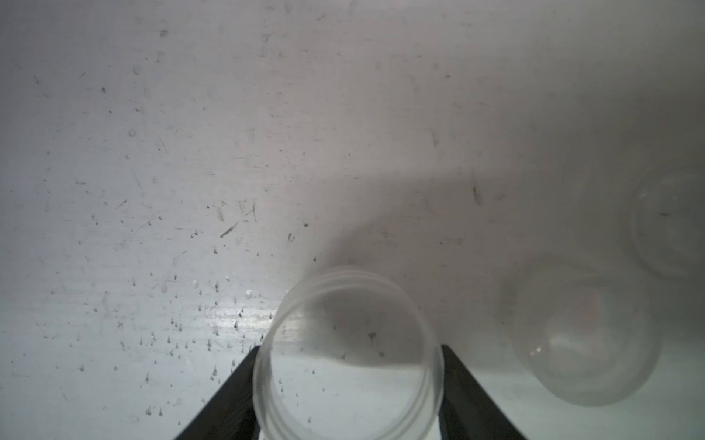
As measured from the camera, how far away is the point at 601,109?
11.2 cm

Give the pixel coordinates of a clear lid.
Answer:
(343, 281)

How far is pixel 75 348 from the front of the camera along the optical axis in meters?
0.134

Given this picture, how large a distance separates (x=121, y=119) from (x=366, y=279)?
0.145 metres

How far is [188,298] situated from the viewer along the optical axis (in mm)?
128

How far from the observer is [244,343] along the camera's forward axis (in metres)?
0.128

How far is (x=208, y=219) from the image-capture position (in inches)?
4.92

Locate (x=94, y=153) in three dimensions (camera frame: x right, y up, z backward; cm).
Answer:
(-13.3, 3.2, -12.6)

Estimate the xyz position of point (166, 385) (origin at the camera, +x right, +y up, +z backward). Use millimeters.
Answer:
(-99, -82, -132)

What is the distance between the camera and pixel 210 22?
11.9cm

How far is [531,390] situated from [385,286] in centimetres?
8.5

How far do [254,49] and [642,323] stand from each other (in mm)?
218

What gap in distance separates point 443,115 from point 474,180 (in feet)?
0.104

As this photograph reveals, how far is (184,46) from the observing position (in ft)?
0.394

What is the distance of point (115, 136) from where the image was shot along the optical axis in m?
0.125
